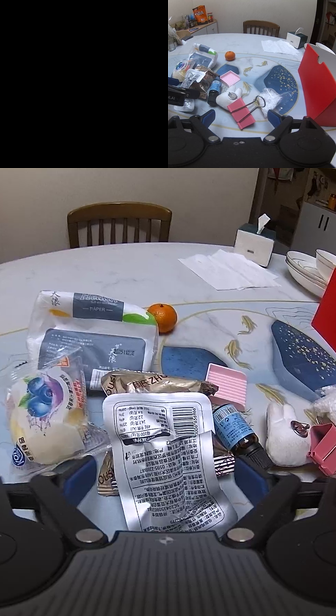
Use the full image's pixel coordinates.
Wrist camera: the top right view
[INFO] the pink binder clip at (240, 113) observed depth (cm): 16.4
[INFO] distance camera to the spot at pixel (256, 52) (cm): 39.1
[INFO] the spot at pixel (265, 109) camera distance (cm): 18.2
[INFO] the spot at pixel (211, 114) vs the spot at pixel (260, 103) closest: spot at pixel (211, 114)
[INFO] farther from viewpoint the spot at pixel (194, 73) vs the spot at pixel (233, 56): spot at pixel (233, 56)
